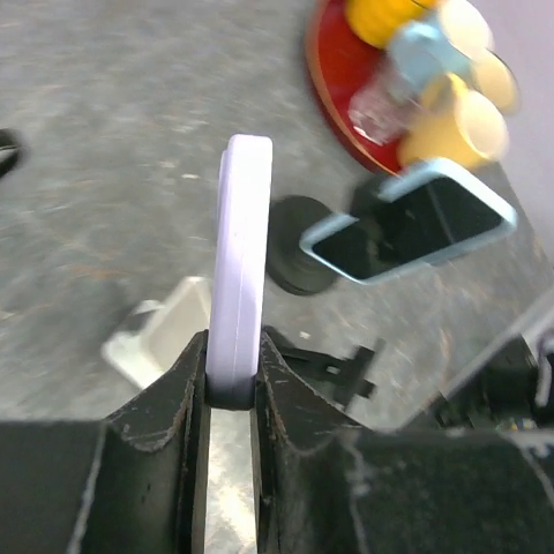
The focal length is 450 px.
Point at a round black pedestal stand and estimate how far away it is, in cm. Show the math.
Position in the image: (292, 270)
Edges: (302, 196), (302, 294)
Size in the image = 294 - 196 = 98 px
Actual size ≈ 10.8 cm
Depth = focal length · actual size / size in the image = 450 · 10.8 / 98 = 49.6 cm
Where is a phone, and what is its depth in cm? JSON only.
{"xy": [433, 214], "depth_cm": 30.1}
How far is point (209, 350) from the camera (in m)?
0.11
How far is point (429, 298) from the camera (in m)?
0.57
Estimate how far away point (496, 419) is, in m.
0.55
